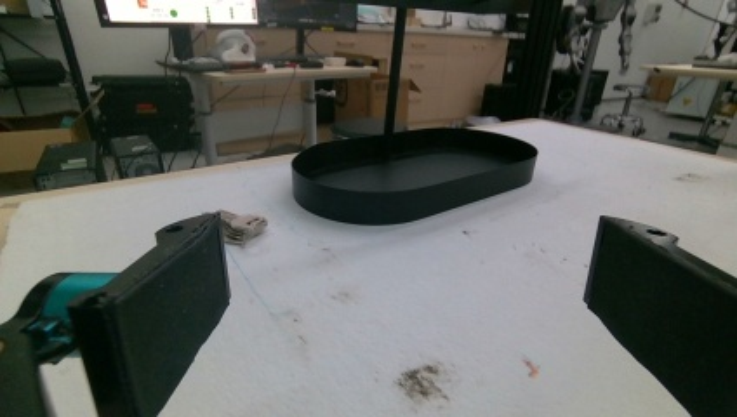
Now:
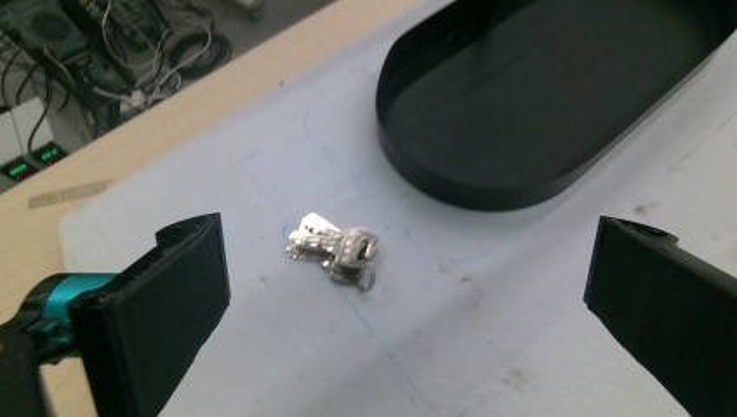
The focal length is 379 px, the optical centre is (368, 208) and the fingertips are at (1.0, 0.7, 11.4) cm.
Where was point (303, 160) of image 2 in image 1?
[234, 194]
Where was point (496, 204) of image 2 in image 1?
[365, 216]
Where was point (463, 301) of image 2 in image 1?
[318, 258]
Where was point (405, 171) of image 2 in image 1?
[305, 201]
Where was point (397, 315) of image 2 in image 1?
[263, 260]
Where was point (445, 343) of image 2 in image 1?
[294, 276]
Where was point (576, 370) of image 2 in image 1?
[394, 296]
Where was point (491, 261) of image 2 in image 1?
[348, 244]
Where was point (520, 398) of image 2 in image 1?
[341, 306]
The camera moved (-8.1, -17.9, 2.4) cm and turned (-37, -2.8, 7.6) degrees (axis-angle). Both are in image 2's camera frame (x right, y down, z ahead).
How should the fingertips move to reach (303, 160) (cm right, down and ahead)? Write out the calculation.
Same point in image 1: (234, 194)
Lens distortion: small
Without the rotation = (234, 194) rotated by (37, 2.8, -7.6) degrees = (203, -71)
Parallax in y = -71 - 160 = -231 px
Pixels from centre = -71 - 208 = -279 px
Depth = (focal length × move down - pixels from centre × move ahead) / parallax = (379 × (-17.9) - (-279) × 2.4) / (-231) = (-6784.1 - (-669.6)) / (-231) = -6114.5 / (-231) = 26.5 cm
Right of the camera = (x - centre x) × depth / focal length = (303 - 368) × 26.5 / 379 = -4.5 cm
Down from the camera = (y - centre y) × depth / focal length = (160 - 208) × 26.5 / 379 = -3.4 cm
Offset = (right, down, depth) - fingertips = (-4.5, -3.4, 26.5) - (1.0, 0.7, 11.4) = (-5.5, -4.1, 15.1) cm
Between the fingers? no
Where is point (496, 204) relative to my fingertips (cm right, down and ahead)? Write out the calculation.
Same point in image 1: (365, 216)
Lens distortion: small
Without the rotation = (365, 216) rotated by (37, 2.8, -7.6) degrees = (368, -66)
Parallax in y = -66 - 204 = -270 px
Pixels from centre = -66 - 208 = -274 px
Depth = (focal length × move down - pixels from centre × move ahead) / parallax = (379 × (-17.9) - (-274) × 2.4) / (-270) = (-6784.1 - (-657.6)) / (-270) = -6126.5 / (-270) = 22.7 cm
Right of the camera = (x - centre x) × depth / focal length = (496 - 368) × 22.7 / 379 = 7.7 cm
Down from the camera = (y - centre y) × depth / focal length = (204 - 208) × 22.7 / 379 = -0.2 cm
Offset = (right, down, depth) - fingertips = (7.7, -0.2, 22.7) - (1.0, 0.7, 11.4) = (6.7, -0.9, 11.3) cm
Between the fingers? no
